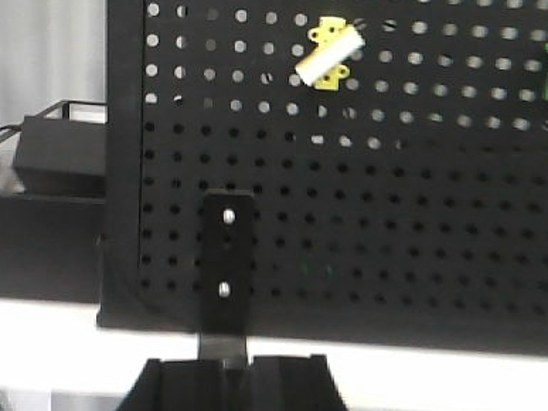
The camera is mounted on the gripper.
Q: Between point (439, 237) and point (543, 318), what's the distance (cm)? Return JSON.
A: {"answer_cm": 8.5}
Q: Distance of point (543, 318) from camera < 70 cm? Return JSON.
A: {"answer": true}
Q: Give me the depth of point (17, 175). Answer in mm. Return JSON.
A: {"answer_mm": 458}
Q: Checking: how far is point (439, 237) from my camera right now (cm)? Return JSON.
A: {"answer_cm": 42.9}
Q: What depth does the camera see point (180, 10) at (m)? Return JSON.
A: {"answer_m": 0.389}
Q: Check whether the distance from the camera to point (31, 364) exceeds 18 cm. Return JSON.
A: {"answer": true}
